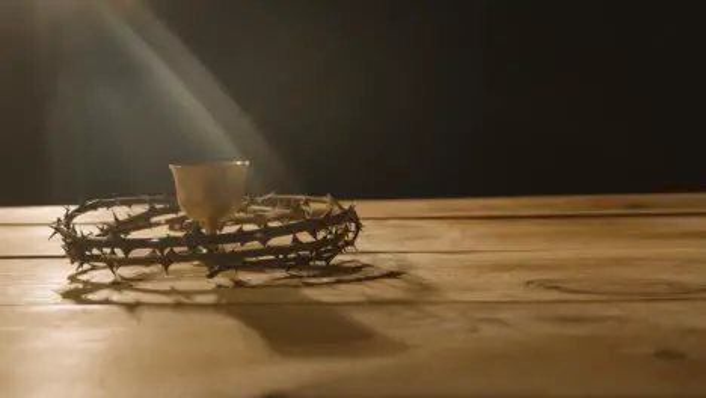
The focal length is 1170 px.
the crown of thorns actual length (cm) = 22.7
the chalice measured width (cm) = 5.4
the crown of thorns range from camera (cm) = 81.4
